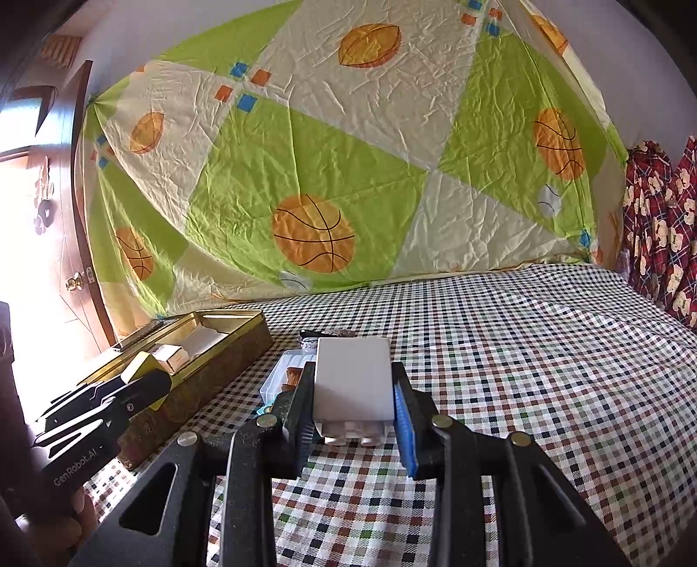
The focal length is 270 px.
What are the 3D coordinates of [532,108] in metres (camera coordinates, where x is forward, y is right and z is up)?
(0.341, 0.366, 0.387)

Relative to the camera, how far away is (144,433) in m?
0.18

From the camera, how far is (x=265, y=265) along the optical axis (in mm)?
535

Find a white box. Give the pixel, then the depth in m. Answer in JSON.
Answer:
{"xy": [353, 379], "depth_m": 0.102}

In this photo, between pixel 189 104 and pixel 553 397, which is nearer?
pixel 553 397

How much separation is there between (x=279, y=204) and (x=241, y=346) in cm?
28.6

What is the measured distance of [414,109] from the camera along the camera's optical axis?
387 mm

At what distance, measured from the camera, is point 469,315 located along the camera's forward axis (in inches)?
13.72

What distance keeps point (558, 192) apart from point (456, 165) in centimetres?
23.3

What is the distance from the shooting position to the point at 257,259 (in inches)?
20.77

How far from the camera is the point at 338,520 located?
12.3 cm

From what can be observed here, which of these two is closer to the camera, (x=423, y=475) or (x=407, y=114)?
(x=423, y=475)

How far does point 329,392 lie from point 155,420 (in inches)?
8.80

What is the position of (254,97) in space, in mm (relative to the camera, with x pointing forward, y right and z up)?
(398, -195, 408)

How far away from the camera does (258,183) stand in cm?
46.1

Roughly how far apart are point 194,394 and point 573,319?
0.47 m

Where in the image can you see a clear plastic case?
[282,375]

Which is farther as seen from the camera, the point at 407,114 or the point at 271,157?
the point at 271,157

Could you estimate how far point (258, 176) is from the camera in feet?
1.50
